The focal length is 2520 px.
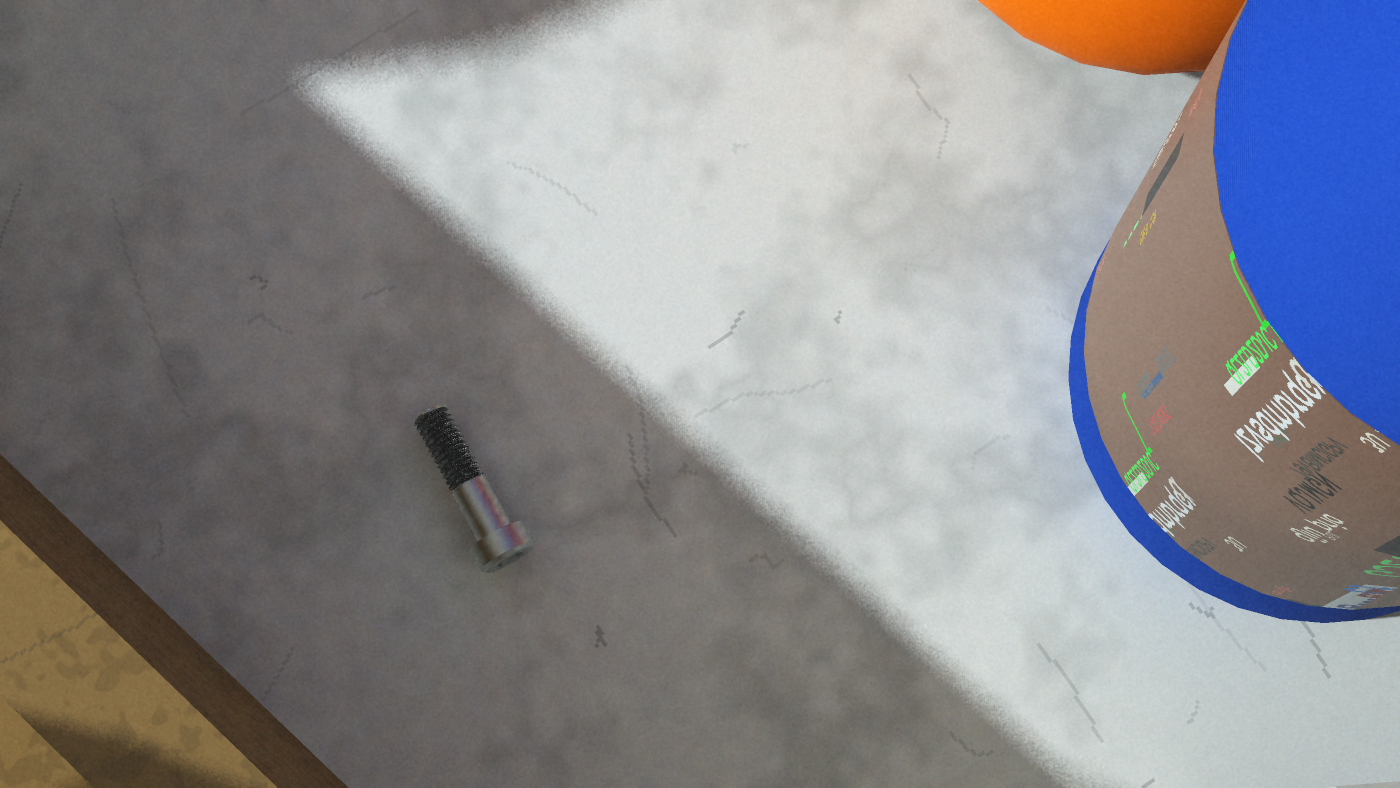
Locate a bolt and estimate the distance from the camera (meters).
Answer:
[473, 493], 0.319 meters

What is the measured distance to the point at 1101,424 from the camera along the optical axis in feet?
1.012

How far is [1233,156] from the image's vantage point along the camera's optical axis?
0.223 metres

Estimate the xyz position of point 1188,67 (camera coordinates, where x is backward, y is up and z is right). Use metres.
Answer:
(-0.309, 0.040, 0.060)

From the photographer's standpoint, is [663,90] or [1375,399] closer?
[1375,399]

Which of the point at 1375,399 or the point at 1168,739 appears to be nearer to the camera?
the point at 1375,399

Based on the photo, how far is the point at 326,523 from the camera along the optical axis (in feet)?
1.065

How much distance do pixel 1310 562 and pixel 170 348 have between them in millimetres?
148

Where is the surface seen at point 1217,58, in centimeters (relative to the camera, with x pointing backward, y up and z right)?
(-24.0, 3.2, 4.9)

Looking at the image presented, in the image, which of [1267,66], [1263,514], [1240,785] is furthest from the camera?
[1240,785]

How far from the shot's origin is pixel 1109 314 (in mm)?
292

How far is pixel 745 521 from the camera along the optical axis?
1.064ft

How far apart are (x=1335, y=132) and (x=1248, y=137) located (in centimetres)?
1.2

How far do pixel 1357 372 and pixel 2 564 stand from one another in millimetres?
131

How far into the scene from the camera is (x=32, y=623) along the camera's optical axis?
0.810 ft

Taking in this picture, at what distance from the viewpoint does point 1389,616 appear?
0.321m

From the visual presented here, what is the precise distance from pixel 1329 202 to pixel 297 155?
166 millimetres

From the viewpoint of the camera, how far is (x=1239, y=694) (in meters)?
0.319
